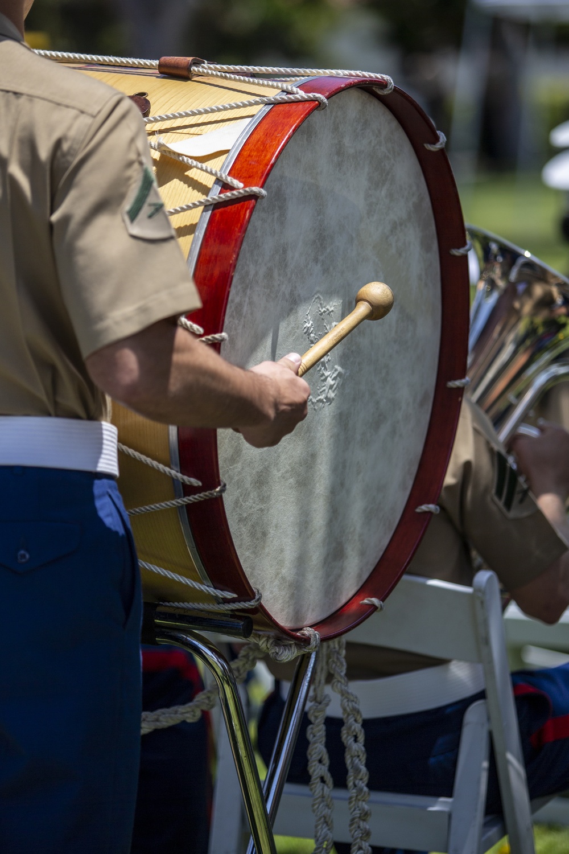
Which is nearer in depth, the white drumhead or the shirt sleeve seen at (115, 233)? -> The shirt sleeve is closer.
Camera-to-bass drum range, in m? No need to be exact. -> I'd estimate 1.9 metres.
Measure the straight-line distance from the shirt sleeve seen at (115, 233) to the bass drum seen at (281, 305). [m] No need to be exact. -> Looks like 0.3 metres.
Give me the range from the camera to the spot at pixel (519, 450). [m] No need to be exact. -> About 2.5 metres.
